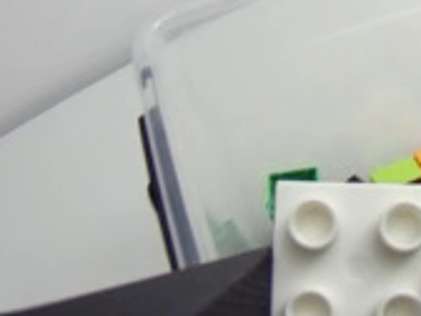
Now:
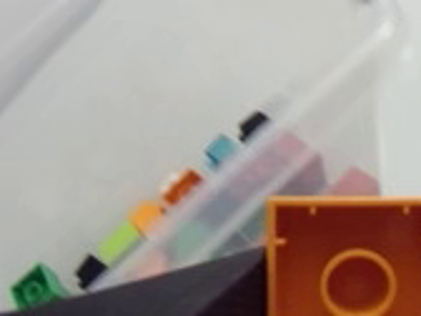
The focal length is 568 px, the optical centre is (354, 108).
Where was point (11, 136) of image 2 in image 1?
[360, 30]
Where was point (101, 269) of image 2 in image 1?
hidden
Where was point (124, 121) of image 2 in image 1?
out of view
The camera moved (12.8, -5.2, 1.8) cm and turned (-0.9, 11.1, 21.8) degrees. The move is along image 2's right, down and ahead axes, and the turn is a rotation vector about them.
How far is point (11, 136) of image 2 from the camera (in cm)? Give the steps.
Match in image 1: (360, 30)
Lens distortion: too large to triangulate
Depth ≈ 28.9 cm
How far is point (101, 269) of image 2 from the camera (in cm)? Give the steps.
Match in image 1: hidden, so can't triangulate
Depth ≈ 33.8 cm
